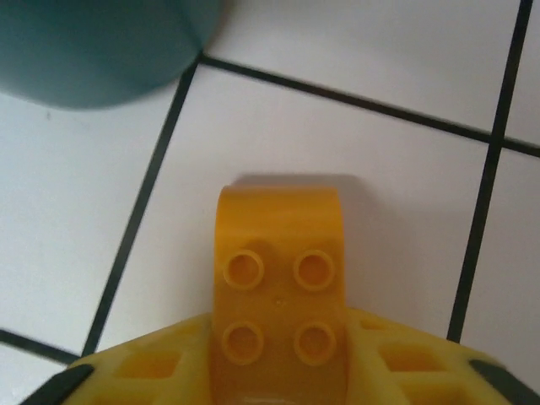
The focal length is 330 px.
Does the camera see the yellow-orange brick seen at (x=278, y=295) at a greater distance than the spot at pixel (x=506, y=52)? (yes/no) No
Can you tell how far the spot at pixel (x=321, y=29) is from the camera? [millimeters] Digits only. 110
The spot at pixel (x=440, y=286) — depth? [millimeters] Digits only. 97
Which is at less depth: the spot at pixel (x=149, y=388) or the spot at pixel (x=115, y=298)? spot at pixel (x=149, y=388)
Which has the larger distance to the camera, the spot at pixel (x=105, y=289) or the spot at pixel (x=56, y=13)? spot at pixel (x=105, y=289)
